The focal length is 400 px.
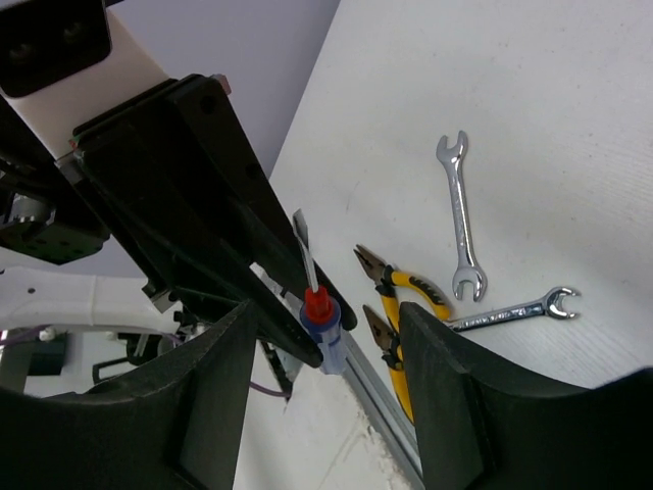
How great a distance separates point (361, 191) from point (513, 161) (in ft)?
0.682

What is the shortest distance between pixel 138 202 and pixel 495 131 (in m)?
0.322

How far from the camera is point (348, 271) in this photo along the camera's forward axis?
0.511 m

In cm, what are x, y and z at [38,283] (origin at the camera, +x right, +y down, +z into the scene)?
(-32.4, 3.9, 43.9)

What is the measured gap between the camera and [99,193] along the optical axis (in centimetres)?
16.9

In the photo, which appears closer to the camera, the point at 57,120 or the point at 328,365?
the point at 57,120

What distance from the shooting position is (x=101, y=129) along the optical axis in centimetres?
15.4

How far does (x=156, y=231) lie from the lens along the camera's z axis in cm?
15.7

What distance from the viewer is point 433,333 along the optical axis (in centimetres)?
10.7

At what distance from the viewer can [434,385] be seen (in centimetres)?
9.8

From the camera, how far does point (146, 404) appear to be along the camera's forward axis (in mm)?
60

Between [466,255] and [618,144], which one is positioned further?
[466,255]

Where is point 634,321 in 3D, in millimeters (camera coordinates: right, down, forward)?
(195, 47, 256)

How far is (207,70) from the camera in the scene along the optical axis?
0.642m

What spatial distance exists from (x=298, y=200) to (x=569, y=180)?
42.0 centimetres

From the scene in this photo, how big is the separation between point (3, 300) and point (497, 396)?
510mm

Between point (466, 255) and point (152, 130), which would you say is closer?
point (152, 130)
